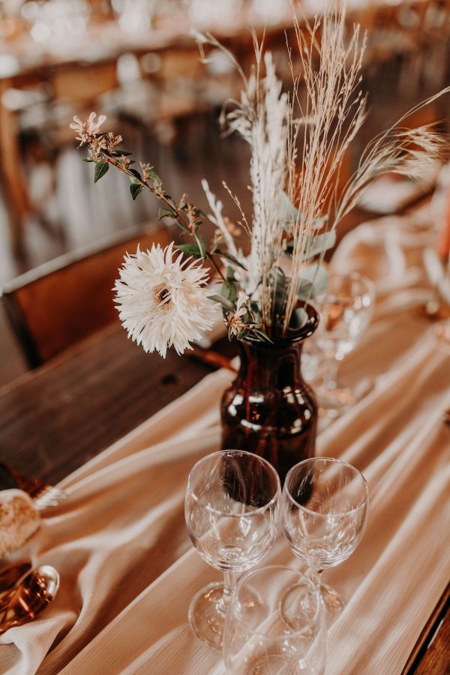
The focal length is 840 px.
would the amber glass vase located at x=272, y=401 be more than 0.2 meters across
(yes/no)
no
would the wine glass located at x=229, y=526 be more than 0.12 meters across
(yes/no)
no
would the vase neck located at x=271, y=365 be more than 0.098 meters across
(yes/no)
no
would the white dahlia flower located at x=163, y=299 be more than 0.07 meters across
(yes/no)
yes
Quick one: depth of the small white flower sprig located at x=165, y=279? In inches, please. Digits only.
26.4
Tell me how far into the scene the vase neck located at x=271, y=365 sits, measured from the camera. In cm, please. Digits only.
80.0
